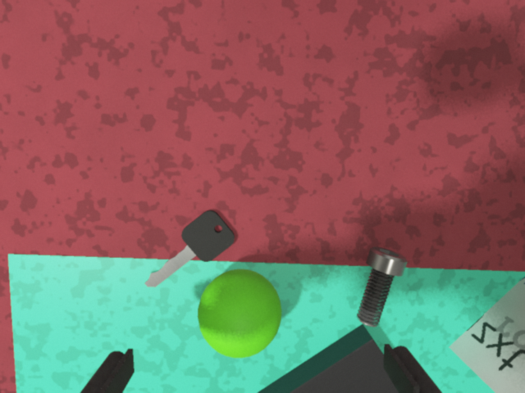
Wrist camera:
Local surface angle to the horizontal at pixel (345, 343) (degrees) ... 90
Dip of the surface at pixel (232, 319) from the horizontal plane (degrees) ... 22
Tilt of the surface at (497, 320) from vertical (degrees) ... 0
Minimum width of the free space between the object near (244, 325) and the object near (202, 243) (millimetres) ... 10
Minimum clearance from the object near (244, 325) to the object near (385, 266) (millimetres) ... 43
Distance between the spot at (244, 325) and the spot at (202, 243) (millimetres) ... 49
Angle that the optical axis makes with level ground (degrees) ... 81
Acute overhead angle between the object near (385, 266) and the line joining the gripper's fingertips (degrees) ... 75
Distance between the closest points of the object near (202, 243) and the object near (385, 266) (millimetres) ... 69
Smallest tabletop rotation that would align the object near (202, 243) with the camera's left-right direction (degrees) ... 38
